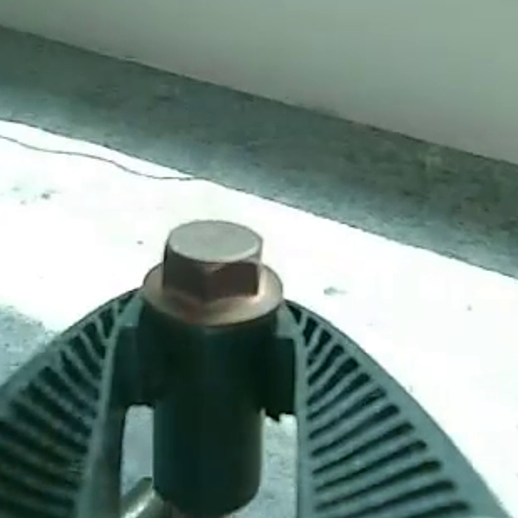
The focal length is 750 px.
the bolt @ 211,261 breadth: 1.5 centimetres
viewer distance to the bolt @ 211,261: 11.2 centimetres
